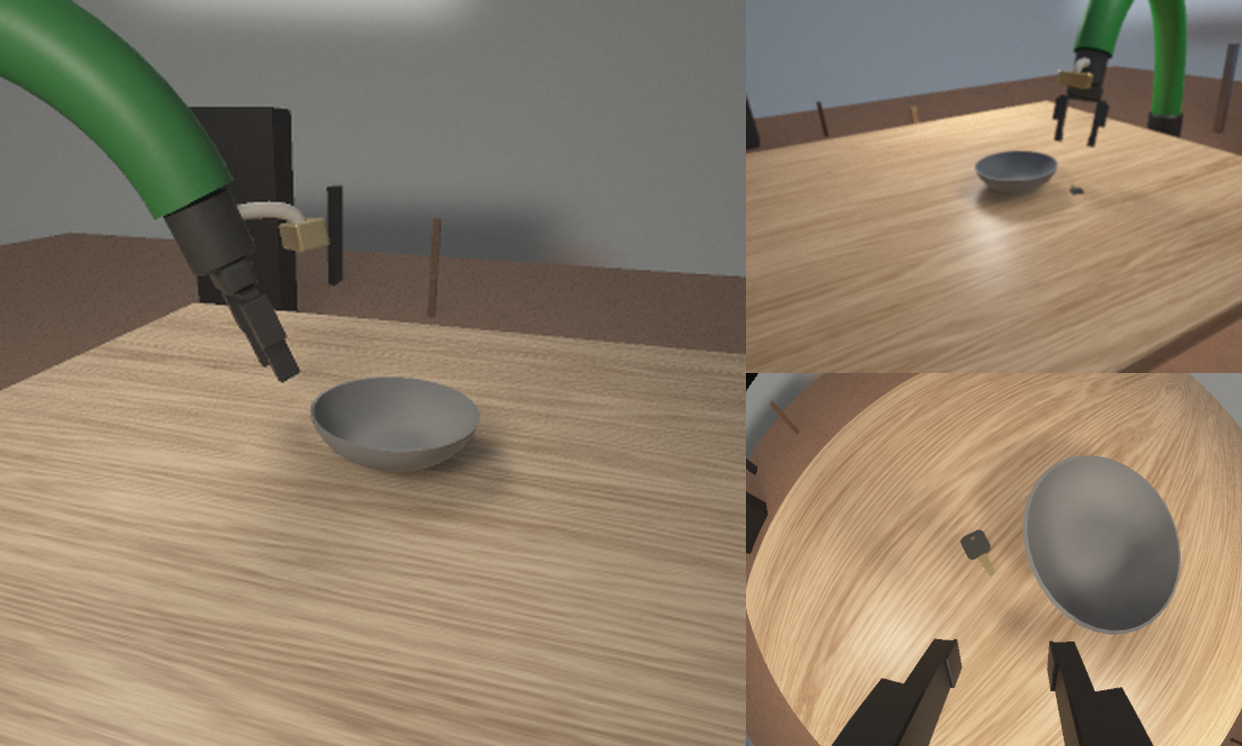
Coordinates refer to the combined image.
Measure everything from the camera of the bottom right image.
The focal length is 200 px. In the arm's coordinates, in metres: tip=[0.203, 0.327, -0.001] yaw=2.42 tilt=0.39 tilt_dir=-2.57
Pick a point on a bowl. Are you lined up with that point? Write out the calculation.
Bowl: at (1102, 544)
Where the gripper would land: (1001, 636)
Offset right in the picture ≈ 0.095 m
Offset up in the picture ≈ 0.082 m
Picture right, in the arm's axes = (cos(yaw), sin(yaw)) = (cos(2.42), sin(2.42)) = (-0.751, 0.661)
Picture up, in the arm's axes = (-sin(yaw), cos(yaw)) = (-0.661, -0.751)
Move = offset right × picture right + offset up × picture up = 0.095 × (-0.751, 0.661) + 0.082 × (-0.661, -0.751) = (-0.126, 0.001) m
Target = tip + move = (0.203, 0.327) + (-0.126, 0.001) = (0.077, 0.328) m
Length of the move = √((-0.126)² + 0.001²) = 0.126 m
Lined up (within 0.02 m)? 0.126 ≥ 0.02, so no
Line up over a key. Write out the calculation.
Key: at (978, 549)
Where the gripper would land: (1001, 636)
Offset right in the picture ≈ -0.020 m
Offset up in the picture ≈ 0.074 m
Picture right, in the arm's axes = (cos(yaw), sin(yaw)) = (cos(2.42), sin(2.42)) = (-0.751, 0.661)
Picture up, in the arm's axes = (-sin(yaw), cos(yaw)) = (-0.661, -0.751)
Move = offset right × picture right + offset up × picture up = -0.020 × (-0.751, 0.661) + 0.074 × (-0.661, -0.751) = (-0.034, -0.069) m
Target = tip + move = (0.203, 0.327) + (-0.034, -0.069) = (0.169, 0.258) m
Length of the move = √((-0.034)² + (-0.069)²) = 0.077 m
Lined up before moving (within 0.02 m)? 0.077 ≥ 0.02, so no
